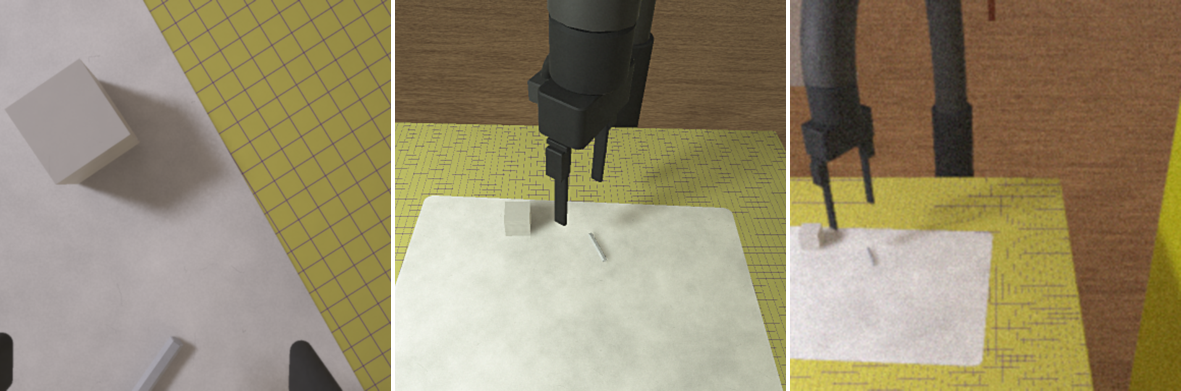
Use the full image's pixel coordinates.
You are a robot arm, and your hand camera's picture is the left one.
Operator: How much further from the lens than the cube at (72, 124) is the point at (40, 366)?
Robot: Close to 3.3 cm.
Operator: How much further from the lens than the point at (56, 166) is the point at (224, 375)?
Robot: Close to 3.4 cm.
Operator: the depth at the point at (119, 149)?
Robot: The depth is 16.3 cm.
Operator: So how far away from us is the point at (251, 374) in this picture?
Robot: About 18.3 cm from the camera.
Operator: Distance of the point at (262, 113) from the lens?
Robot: Depth: 18.0 cm.
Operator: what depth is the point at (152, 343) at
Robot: Its depth is about 18.2 cm.
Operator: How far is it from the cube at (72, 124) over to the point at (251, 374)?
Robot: About 12.1 cm apart.
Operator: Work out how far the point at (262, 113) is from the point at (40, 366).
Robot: roughly 13.7 cm
